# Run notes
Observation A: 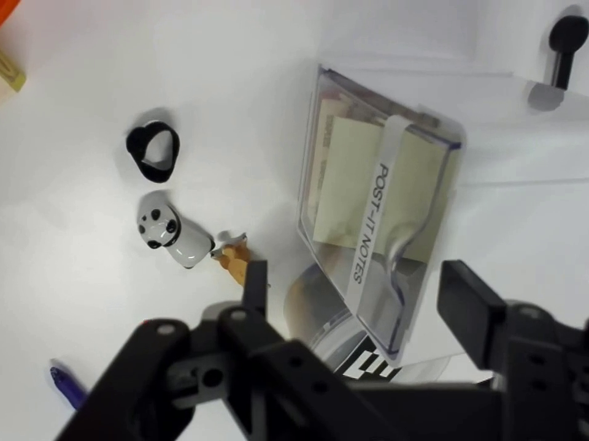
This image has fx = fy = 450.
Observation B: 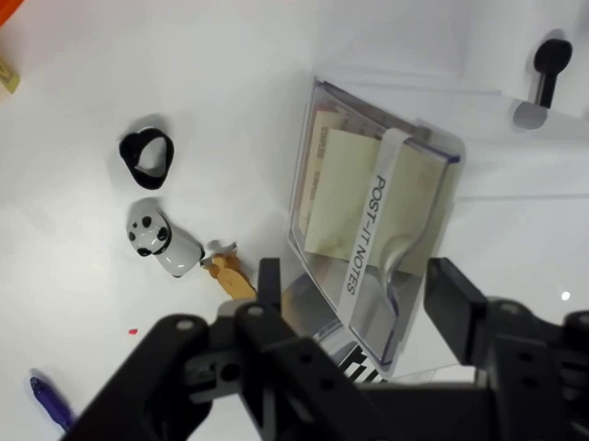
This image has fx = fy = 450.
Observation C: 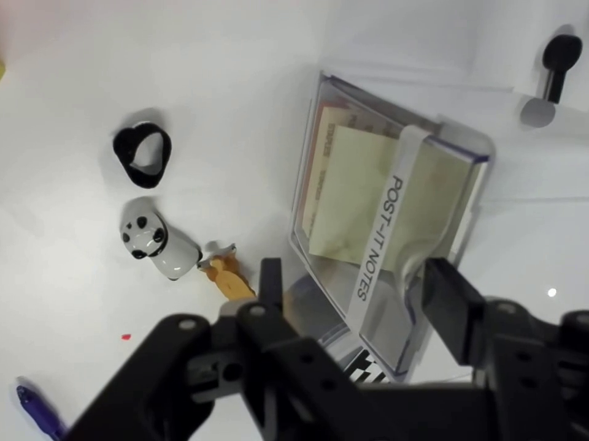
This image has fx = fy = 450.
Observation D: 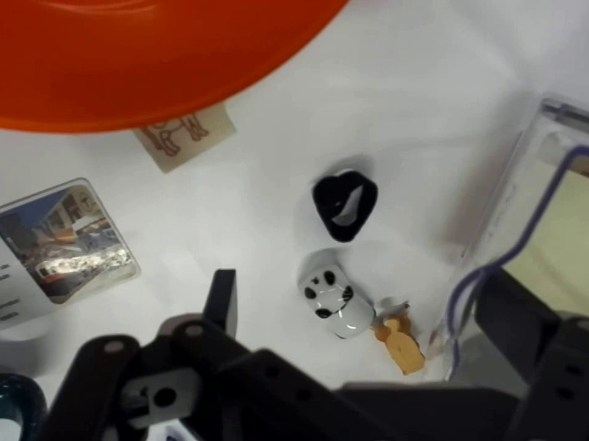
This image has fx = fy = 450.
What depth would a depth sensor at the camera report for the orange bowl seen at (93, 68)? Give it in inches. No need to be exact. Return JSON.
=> {"result_in": 5}
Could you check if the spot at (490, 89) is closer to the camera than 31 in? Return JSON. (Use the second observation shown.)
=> {"result": true}
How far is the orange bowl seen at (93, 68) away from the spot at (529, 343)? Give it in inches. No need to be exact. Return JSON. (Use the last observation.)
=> {"result_in": 6}
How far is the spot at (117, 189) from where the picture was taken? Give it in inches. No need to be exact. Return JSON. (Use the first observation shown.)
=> {"result_in": 10}
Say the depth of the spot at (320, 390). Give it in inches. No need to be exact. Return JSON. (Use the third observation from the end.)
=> {"result_in": 3}
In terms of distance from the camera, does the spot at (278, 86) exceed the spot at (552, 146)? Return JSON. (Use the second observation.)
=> {"result": true}
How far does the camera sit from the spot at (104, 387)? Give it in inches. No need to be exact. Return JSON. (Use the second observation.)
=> {"result_in": 4}
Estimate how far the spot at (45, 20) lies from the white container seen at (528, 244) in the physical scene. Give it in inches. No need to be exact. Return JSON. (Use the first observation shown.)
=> {"result_in": 9}
